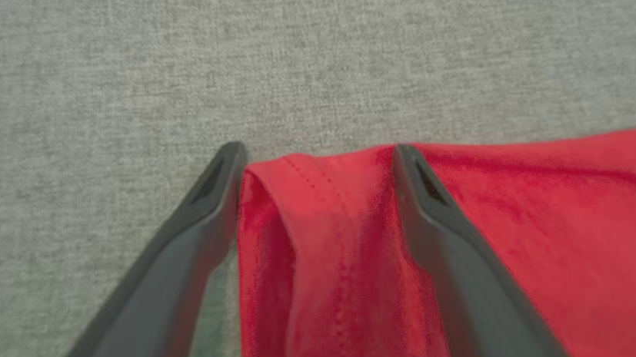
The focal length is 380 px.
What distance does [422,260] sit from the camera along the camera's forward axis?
3.31 inches

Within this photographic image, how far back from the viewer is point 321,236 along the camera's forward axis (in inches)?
3.53

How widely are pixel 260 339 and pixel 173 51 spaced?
0.08 m

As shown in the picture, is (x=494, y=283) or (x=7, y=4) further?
(x=7, y=4)

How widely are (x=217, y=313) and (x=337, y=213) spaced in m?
0.04

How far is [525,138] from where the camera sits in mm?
102

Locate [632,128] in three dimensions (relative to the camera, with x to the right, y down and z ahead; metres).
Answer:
(0.089, -0.014, 0.104)

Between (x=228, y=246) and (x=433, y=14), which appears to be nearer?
(x=228, y=246)

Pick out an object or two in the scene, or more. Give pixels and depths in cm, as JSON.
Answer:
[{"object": "red hem", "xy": [308, 239], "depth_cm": 8.9}]

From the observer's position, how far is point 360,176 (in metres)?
0.10

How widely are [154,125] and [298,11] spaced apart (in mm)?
52

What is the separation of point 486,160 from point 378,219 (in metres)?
0.03

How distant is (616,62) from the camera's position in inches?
4.29

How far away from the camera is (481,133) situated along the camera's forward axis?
0.332ft

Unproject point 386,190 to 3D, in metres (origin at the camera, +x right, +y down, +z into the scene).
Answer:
(0.017, 0.003, 0.097)

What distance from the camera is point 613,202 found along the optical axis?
100 millimetres

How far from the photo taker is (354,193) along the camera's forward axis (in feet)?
0.31
